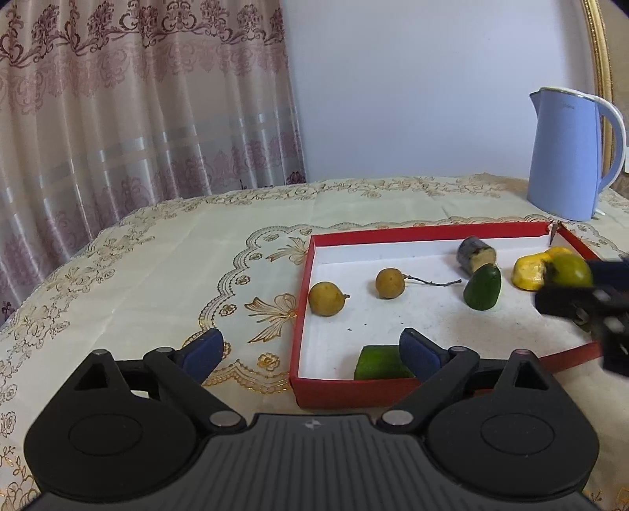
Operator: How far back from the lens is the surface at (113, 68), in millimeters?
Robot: Around 562 millimeters.
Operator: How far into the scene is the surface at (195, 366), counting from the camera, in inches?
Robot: Around 4.1 inches.
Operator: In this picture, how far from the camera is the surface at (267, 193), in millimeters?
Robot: Around 593 millimeters.
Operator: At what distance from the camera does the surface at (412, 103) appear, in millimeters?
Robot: Around 1004 millimeters.
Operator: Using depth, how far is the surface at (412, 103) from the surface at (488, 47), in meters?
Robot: Around 0.406 meters.
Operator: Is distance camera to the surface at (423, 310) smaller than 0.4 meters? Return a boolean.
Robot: True
